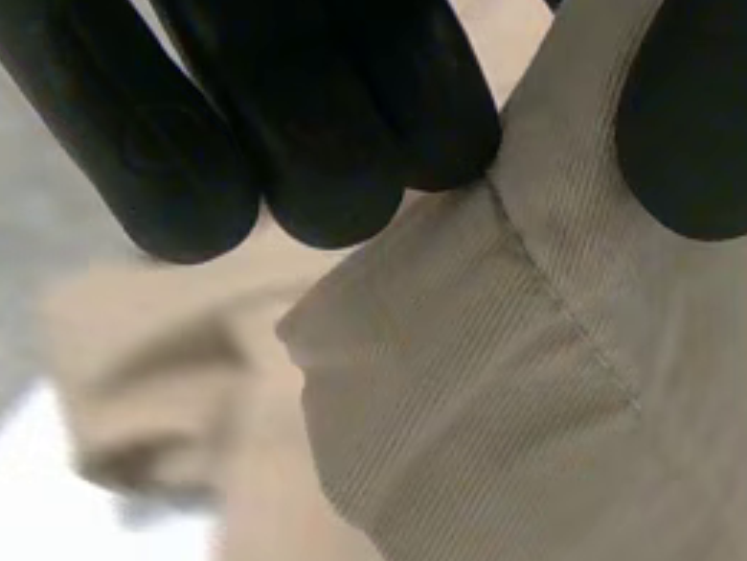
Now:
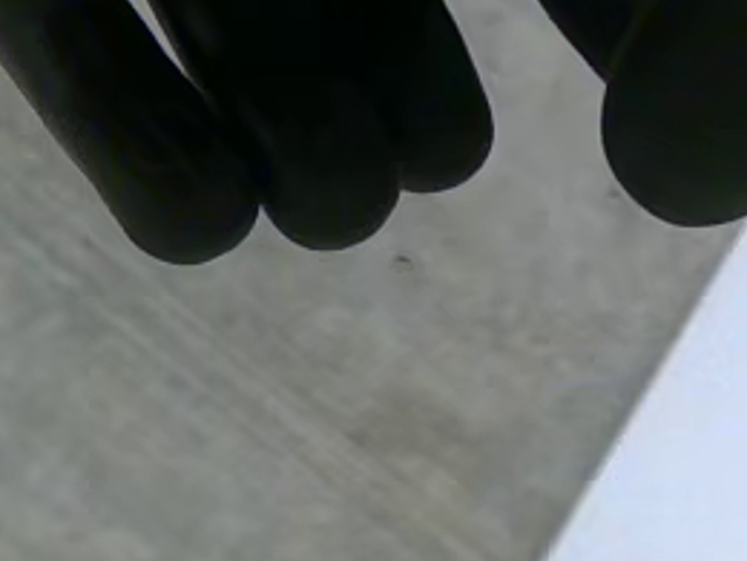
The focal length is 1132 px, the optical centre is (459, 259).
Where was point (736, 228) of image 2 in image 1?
out of view
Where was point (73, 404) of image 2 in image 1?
out of view
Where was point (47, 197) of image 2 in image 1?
out of view
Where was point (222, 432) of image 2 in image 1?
out of view
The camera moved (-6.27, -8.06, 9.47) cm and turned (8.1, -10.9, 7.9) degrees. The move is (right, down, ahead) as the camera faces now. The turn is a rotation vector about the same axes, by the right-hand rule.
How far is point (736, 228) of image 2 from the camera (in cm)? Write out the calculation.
Match in image 1: out of view, so can't triangulate
Estimated depth ≈ 67.0 cm
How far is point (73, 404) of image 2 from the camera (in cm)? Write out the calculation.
Match in image 1: out of view, so can't triangulate
Estimated depth ≈ 50.9 cm
